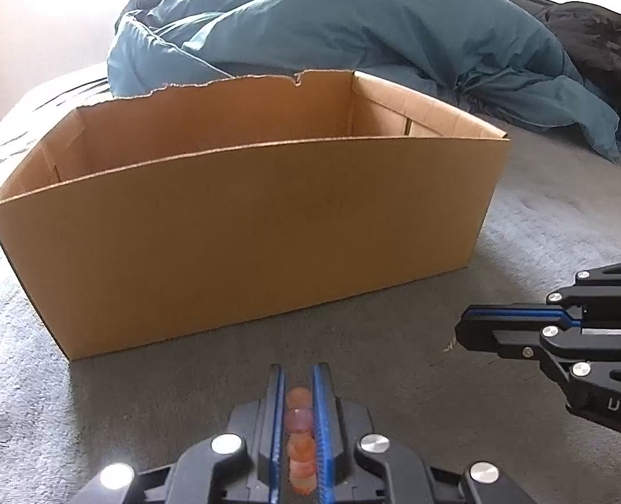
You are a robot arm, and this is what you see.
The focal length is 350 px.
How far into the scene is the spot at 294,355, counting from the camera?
19.0 cm

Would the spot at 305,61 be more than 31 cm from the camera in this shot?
Yes

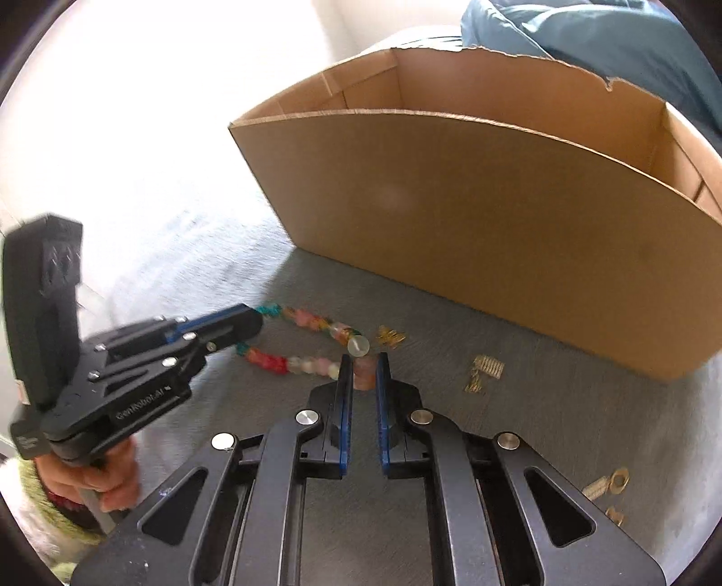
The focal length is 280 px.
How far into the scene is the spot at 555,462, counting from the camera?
9.6 cm

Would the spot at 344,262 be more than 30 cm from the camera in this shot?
No

